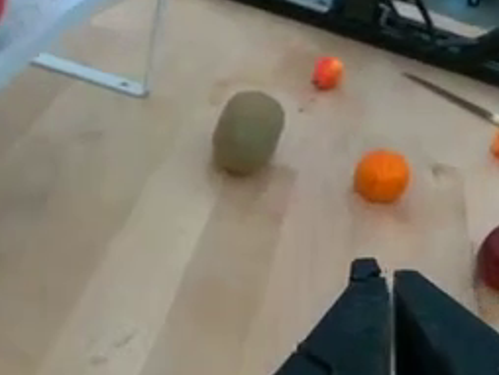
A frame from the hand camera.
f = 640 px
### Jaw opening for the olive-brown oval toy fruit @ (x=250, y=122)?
approx. 4.3 centimeters

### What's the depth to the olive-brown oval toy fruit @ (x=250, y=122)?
approx. 45.5 centimeters

